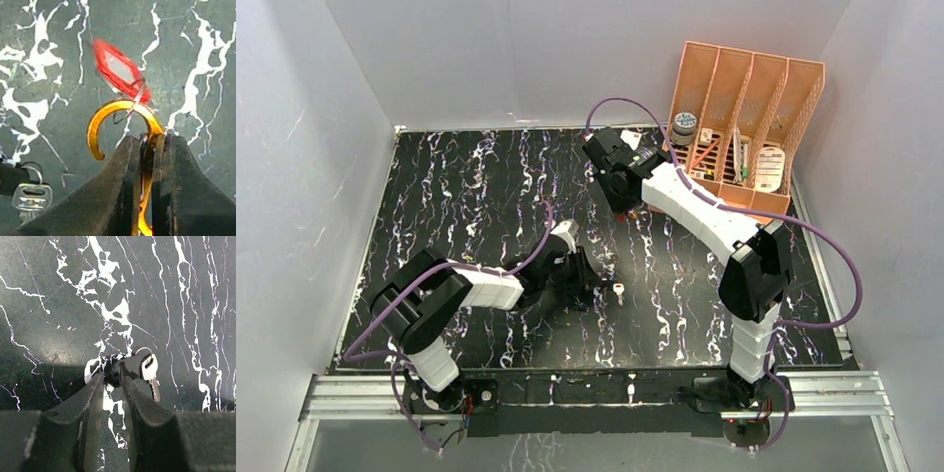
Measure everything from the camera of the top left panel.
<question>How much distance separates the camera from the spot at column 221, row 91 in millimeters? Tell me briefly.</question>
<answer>Depth: 311 mm.</answer>
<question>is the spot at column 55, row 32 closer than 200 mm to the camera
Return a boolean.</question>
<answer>False</answer>
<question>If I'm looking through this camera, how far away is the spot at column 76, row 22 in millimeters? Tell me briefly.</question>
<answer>Around 283 mm.</answer>
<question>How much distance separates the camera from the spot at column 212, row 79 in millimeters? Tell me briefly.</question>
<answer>Maybe 306 mm.</answer>
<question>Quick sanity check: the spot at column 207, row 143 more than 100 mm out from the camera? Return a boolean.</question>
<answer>True</answer>
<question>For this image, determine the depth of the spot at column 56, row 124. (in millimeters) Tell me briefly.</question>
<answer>309 mm or so.</answer>
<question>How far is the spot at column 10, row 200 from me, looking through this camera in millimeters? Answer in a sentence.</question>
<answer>The camera is 327 mm from the spot at column 10, row 200.</answer>
